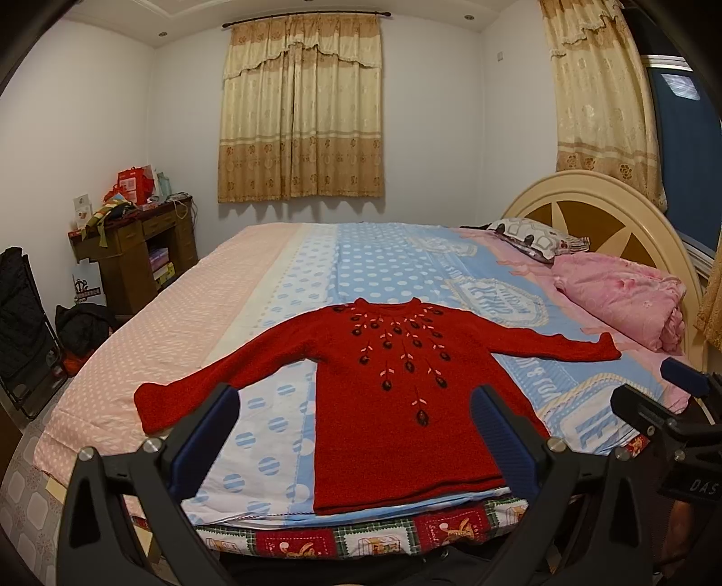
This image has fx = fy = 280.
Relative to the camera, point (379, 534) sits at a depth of 0.24 m.
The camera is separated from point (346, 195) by 2.23 m.
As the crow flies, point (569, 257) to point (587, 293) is 0.18 m.
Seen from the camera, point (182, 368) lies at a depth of 0.45 m.
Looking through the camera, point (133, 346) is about 0.49 m away.
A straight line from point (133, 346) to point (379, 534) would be 0.62 m long.
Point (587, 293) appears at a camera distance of 0.67 m.
